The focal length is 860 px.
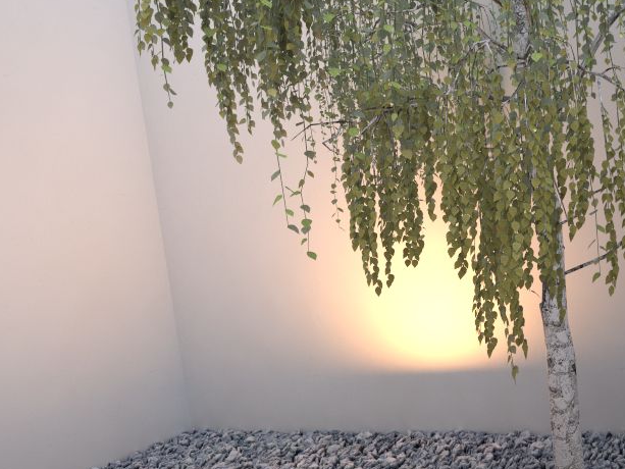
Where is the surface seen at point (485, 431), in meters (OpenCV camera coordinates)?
(0.75, 0.89, 3.81)

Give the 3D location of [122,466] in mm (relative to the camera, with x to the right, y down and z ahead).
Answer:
(-819, 1082, 4446)

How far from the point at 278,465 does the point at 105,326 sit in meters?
1.15

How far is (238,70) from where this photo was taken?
2641 millimetres

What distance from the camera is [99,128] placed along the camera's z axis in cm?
463

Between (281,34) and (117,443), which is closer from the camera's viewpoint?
(281,34)

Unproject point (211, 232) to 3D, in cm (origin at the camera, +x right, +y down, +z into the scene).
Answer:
(-47, 0, 465)

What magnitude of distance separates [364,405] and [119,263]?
1.37 meters

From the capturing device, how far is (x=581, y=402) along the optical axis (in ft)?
11.5

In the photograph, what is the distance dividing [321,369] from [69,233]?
127 cm

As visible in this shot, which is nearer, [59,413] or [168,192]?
[59,413]

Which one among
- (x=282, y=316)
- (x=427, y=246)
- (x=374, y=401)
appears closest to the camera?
(x=427, y=246)

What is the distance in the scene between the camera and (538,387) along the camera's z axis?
3622mm

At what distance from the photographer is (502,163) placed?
2.04m

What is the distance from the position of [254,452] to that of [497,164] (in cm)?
275

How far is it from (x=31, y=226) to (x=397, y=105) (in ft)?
7.98

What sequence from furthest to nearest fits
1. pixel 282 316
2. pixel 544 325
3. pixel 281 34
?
1. pixel 282 316
2. pixel 544 325
3. pixel 281 34

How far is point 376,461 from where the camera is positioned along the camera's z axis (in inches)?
144

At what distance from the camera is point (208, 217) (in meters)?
4.65

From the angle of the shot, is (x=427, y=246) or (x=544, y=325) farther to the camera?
(x=427, y=246)

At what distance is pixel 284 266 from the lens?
14.4 feet

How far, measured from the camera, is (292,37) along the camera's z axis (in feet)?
8.34

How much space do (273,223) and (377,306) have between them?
678 mm
